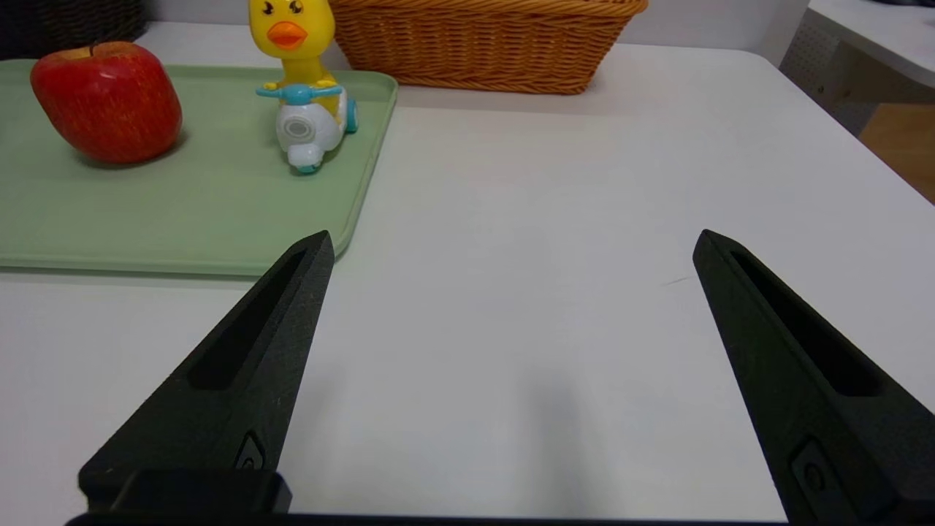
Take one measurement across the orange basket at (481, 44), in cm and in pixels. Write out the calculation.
Real span ≈ 24.1 cm
Opposite edges: (340, 47), (611, 47)
Span in pixels = 611 - 340 = 271 px
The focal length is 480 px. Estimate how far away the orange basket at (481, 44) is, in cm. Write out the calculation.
Distance = focal length * real span / span in pixels = 480 * 24.1 / 271 = 42.7 cm
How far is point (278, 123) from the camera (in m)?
0.32
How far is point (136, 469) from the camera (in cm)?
5.9
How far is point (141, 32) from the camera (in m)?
0.54
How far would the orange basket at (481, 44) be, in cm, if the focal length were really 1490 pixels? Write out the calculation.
Distance = focal length * real span / span in pixels = 1490 * 24.1 / 271 = 132.5 cm
